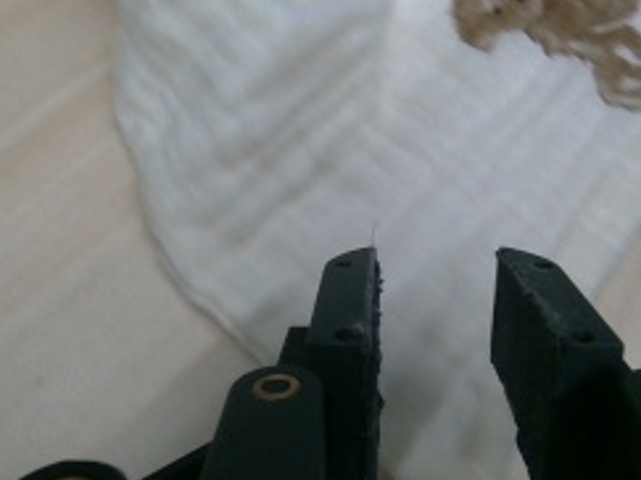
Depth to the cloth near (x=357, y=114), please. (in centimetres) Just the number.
16.0
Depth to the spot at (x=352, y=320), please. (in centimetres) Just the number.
7.9
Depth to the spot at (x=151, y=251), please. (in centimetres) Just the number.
14.5
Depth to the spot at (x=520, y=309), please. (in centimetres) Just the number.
8.5
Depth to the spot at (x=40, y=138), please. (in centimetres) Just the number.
15.7
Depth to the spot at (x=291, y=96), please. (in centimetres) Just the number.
16.2
